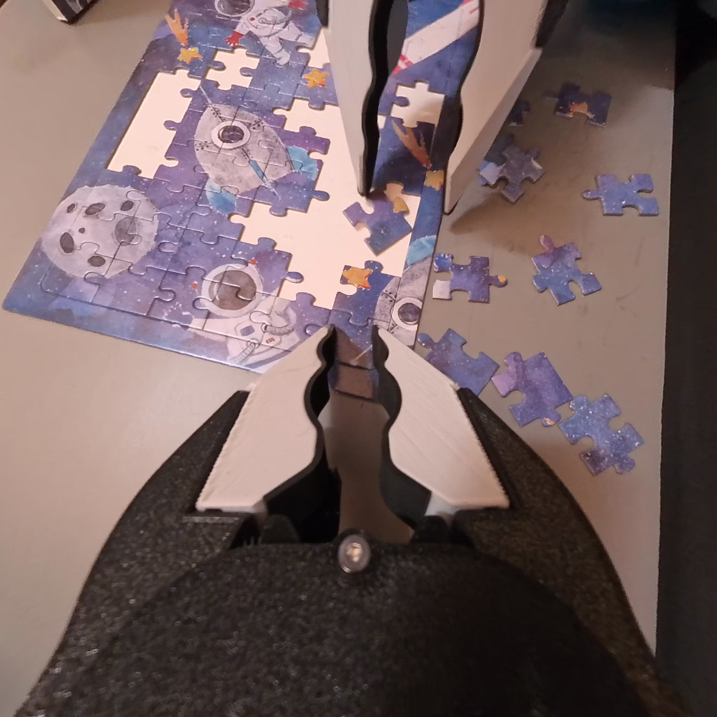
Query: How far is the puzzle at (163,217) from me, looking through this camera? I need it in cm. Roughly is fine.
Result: 17 centimetres.
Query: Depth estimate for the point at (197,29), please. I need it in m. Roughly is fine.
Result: 0.21 metres.
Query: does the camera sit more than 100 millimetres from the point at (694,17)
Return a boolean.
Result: True
